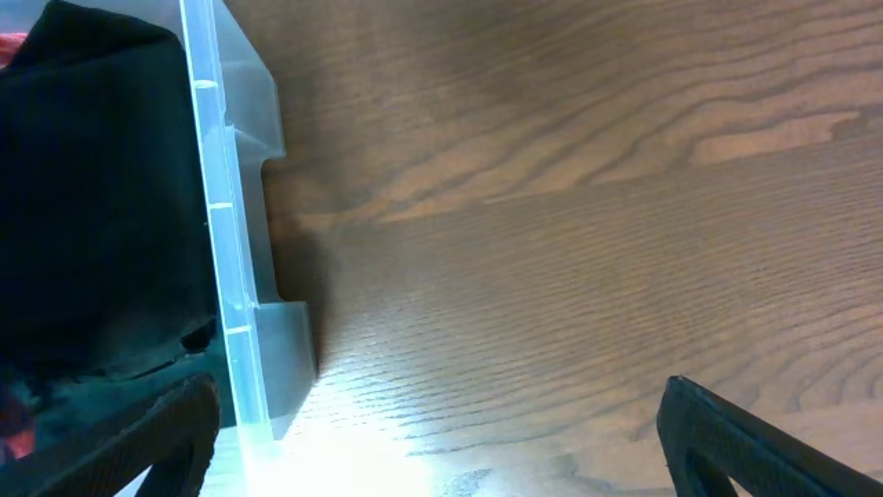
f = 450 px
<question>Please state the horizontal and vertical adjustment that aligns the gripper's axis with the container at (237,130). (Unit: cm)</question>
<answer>The in-plane displacement from the gripper axis to the container at (237,130) amounts to 9.3 cm to the left and 3.4 cm up.</answer>
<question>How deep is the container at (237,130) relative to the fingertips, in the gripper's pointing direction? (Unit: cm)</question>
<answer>Something like 13.8 cm.</answer>
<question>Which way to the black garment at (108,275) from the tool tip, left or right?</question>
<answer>Left, as far as I can tell.</answer>
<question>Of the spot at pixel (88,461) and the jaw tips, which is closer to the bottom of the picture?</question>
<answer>The spot at pixel (88,461) is closer to the bottom edge than the jaw tips.</answer>
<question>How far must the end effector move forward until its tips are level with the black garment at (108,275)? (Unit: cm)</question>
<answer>The black garment at (108,275) is 14.1 cm ahead.</answer>
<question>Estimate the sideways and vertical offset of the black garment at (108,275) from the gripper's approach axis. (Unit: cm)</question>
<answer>It's 18.1 cm to the left and 4.4 cm down in the gripper's frame.</answer>
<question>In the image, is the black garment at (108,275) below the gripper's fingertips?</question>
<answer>No.</answer>
